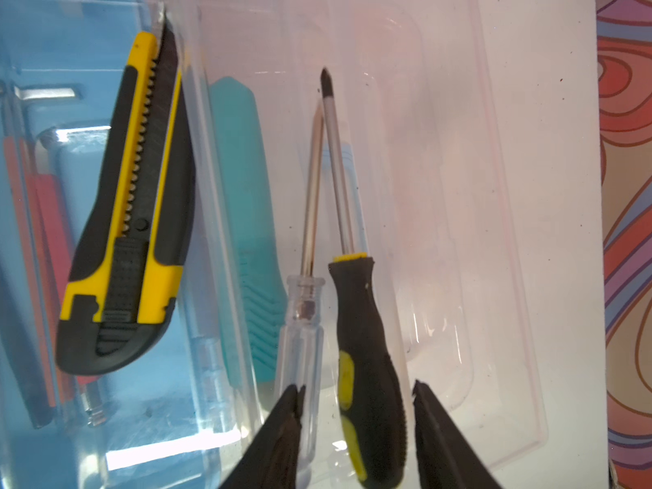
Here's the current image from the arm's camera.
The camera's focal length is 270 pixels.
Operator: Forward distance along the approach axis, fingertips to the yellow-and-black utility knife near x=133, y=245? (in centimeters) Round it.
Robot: around 4 cm
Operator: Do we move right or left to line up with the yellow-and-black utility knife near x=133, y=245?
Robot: left
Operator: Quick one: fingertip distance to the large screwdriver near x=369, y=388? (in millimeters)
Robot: around 10 mm
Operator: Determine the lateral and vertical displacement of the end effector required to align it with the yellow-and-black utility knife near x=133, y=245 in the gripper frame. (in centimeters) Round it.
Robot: 9 cm to the left and 3 cm up
